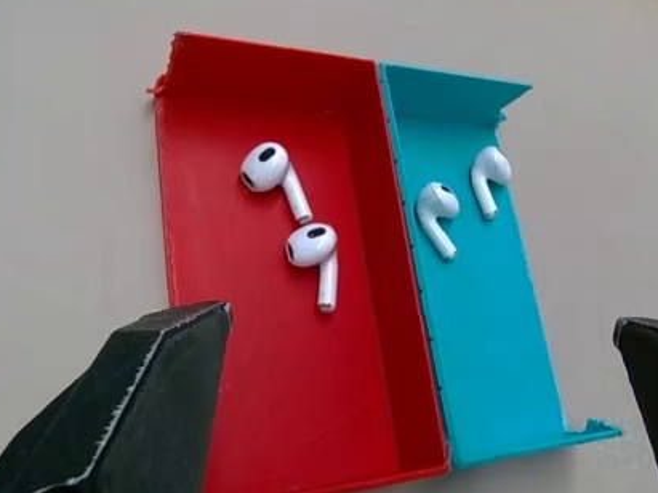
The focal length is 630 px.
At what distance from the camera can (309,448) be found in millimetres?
201

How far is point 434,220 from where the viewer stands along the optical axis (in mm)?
250

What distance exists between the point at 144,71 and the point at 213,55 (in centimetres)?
3.7

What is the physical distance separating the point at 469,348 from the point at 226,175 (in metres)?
0.111

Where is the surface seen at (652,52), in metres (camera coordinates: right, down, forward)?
(0.192, -0.116, 0.366)

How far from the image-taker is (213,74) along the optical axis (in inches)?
8.84

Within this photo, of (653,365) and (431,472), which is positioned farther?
(431,472)

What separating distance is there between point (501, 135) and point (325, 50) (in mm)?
89

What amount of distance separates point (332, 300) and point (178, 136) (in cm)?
7.9

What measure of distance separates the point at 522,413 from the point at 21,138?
0.659 feet

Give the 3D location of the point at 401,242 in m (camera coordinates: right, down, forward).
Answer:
(0.025, -0.001, 0.217)

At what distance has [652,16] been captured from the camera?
1.247 ft

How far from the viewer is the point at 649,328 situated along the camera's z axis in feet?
0.289

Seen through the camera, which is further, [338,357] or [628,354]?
[338,357]

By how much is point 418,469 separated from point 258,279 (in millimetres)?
83

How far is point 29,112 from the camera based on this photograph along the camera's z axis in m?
0.219

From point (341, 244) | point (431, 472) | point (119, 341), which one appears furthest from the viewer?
point (341, 244)

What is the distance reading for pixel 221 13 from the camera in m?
0.264

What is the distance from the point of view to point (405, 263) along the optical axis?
8.43 inches

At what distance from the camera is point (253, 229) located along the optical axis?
0.744 feet

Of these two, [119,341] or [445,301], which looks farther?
[445,301]

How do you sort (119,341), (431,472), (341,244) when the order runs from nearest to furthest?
(119,341)
(431,472)
(341,244)

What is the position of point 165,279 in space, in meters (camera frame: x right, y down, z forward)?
(-0.053, 0.011, 0.212)
